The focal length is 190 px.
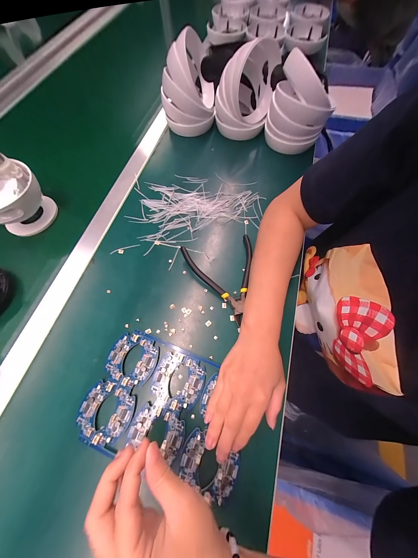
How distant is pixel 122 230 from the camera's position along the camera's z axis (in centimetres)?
34.0

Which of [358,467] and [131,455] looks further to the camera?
[358,467]

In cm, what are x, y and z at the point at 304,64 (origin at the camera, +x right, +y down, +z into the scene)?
(18.7, -42.2, 36.6)

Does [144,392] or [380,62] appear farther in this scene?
[380,62]

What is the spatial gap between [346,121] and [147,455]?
1.130 m

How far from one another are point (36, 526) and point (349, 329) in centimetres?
41.3

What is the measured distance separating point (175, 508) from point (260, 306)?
0.194 meters

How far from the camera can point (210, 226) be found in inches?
13.48

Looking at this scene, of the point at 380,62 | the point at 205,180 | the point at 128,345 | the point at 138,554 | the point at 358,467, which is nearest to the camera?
the point at 138,554

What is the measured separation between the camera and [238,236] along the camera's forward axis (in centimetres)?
33.2

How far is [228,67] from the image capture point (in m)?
0.380

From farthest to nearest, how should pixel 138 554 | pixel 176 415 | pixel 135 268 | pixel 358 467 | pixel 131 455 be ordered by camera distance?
pixel 358 467
pixel 135 268
pixel 176 415
pixel 131 455
pixel 138 554

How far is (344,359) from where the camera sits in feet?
0.741

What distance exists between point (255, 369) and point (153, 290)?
18.5cm

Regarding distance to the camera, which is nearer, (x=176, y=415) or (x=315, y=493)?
(x=176, y=415)

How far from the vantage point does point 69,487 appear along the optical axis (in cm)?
22.0

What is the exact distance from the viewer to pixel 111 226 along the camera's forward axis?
34.6cm

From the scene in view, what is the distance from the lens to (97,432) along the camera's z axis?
22.5 centimetres

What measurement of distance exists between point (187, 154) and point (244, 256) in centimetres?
29.4

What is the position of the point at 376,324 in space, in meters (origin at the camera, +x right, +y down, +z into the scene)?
(0.172, 0.046, 0.190)

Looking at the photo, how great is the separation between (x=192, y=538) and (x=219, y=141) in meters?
0.590

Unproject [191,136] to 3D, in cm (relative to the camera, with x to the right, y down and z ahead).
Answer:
(-4.2, -34.5, 45.0)

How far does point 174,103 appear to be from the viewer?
1.284 ft
